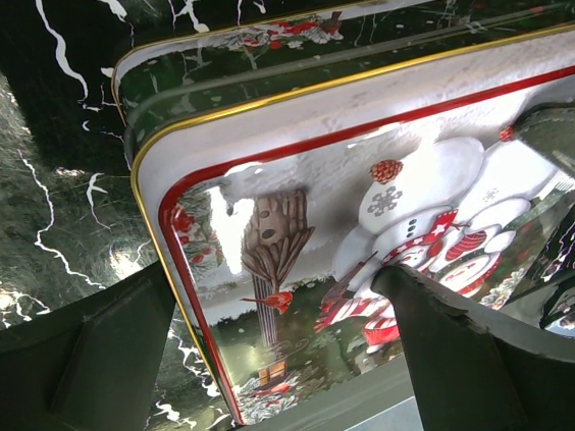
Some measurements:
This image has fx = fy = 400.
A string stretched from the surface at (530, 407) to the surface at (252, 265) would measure 7.1cm.
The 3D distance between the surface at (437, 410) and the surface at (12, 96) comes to 15.4cm.
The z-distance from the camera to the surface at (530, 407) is 6.4cm.
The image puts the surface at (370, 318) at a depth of 16.8cm.
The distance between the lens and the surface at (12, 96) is 12.3cm.
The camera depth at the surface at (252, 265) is 11.1cm.
